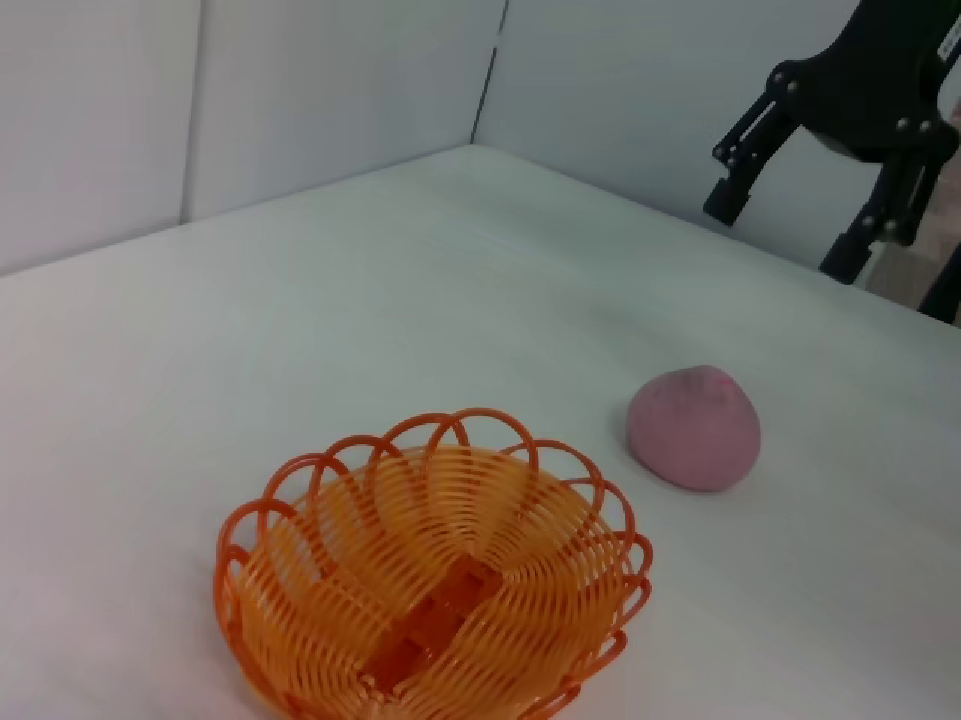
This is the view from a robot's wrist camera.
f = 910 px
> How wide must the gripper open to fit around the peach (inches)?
approx. 2.5 inches
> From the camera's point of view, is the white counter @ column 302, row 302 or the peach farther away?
the white counter
